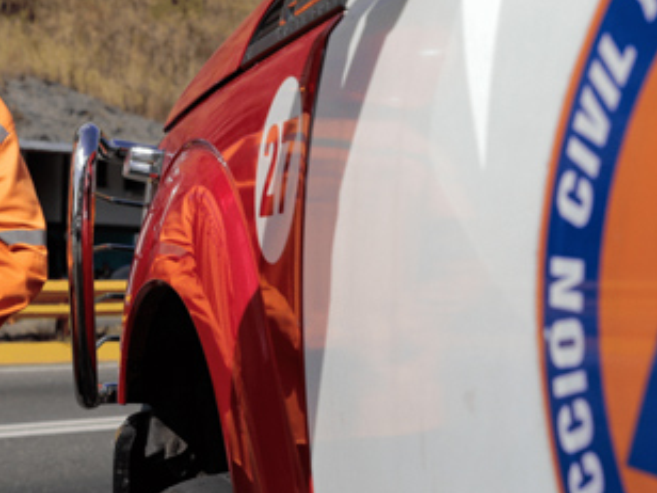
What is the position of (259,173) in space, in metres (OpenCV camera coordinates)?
(-0.09, -0.10, 1.56)

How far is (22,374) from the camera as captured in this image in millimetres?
9455

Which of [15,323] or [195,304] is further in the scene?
[15,323]

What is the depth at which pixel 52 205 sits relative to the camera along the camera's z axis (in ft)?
66.7

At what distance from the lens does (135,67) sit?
2725cm

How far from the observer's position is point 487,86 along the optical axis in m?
0.99

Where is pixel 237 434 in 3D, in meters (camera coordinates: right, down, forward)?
(-0.12, 0.25, 1.54)

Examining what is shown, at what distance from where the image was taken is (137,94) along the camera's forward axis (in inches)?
1024

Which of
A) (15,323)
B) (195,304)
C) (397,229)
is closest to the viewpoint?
(397,229)

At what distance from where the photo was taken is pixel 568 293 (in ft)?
2.81

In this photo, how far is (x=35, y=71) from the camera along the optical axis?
24.7 m

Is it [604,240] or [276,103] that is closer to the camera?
[604,240]

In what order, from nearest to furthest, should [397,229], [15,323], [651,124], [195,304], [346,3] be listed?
[651,124], [397,229], [346,3], [195,304], [15,323]

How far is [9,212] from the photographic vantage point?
2.22 meters

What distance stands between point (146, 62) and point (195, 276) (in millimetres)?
26379

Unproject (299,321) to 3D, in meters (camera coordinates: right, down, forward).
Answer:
(-0.03, 0.09, 1.37)

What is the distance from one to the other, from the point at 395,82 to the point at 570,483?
1.57ft

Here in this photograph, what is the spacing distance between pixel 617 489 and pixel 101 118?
22060mm

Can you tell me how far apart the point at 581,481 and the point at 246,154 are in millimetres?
910

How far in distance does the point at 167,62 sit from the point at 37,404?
21.0 meters

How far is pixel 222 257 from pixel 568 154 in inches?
32.3

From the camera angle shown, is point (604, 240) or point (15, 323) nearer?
point (604, 240)

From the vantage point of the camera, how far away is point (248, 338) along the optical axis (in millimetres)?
1493
